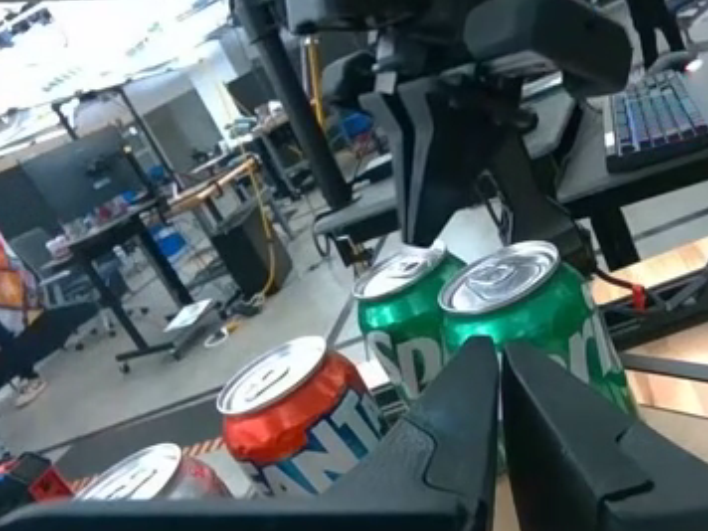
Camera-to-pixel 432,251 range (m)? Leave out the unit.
0.32
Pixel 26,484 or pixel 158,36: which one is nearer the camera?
pixel 26,484
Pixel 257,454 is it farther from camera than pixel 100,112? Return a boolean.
false
